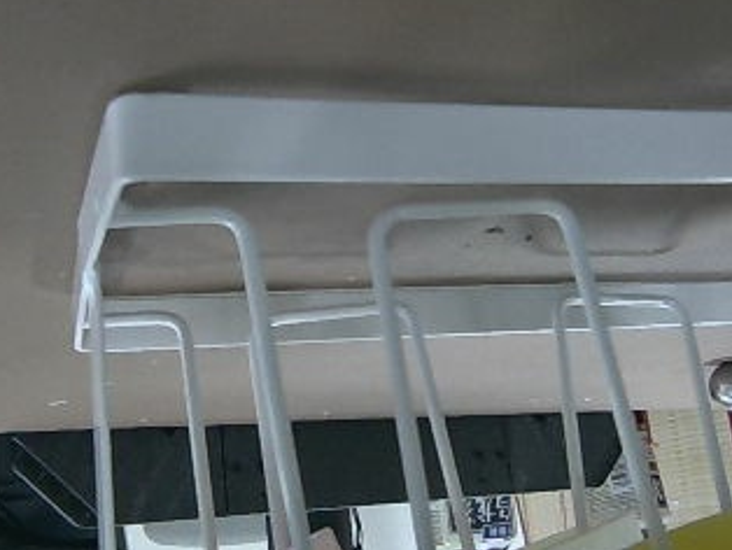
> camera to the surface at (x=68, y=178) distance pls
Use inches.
Around 8.0 inches.
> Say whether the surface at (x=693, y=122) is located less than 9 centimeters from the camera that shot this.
no
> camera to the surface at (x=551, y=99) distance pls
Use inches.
It's about 7.6 inches away.
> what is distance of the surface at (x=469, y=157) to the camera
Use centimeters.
Roughly 18.3 centimeters from the viewpoint.
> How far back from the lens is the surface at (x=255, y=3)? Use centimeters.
I'd say 14.9 centimeters.
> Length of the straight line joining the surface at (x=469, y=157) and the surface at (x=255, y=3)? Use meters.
About 0.050 meters apart.
